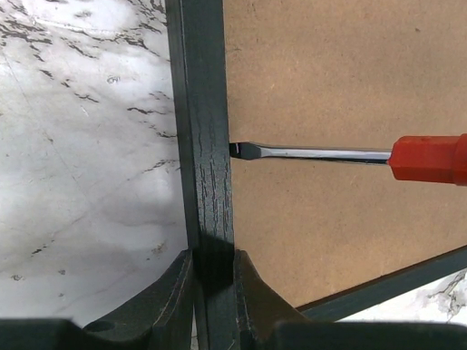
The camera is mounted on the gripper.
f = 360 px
(1) how far to the screwdriver at (x=456, y=160) from the fingertips
Answer in a sentence.
Solution: That's about 3.8 inches.
